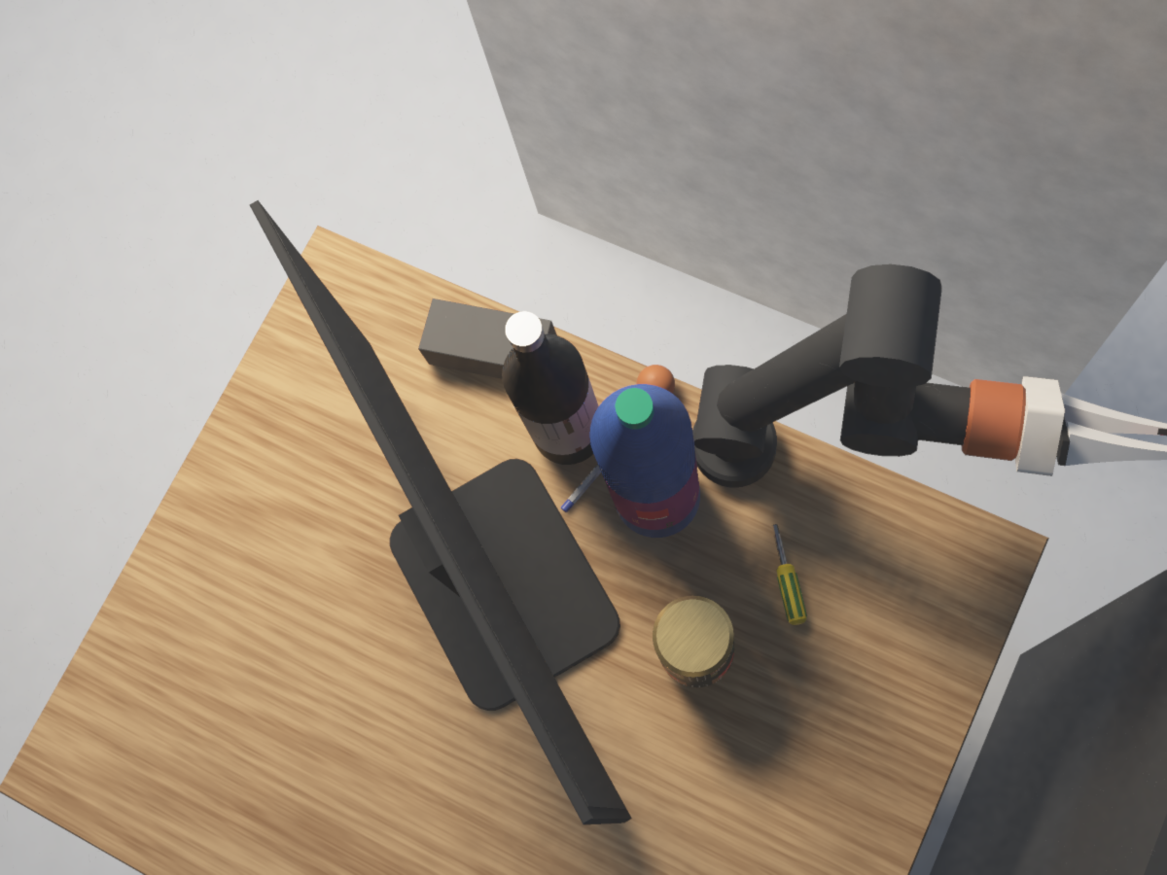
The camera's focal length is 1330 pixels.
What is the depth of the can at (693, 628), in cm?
125.6
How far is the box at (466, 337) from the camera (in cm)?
139.1
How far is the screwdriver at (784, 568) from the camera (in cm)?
131.7
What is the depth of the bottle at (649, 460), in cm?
113.8
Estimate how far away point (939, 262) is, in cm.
169.4
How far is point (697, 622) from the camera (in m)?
1.212
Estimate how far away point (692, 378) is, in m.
2.097
